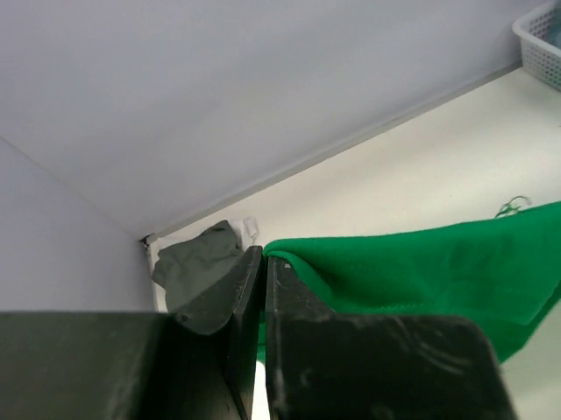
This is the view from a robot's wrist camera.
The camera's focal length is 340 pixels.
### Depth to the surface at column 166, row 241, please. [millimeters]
762 mm

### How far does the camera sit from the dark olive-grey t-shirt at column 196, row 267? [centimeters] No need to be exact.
65 cm

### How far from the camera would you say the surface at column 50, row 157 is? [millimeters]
601 mm

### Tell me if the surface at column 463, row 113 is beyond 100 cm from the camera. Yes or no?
no

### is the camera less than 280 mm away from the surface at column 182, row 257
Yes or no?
no

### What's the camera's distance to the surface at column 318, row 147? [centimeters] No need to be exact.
79 cm

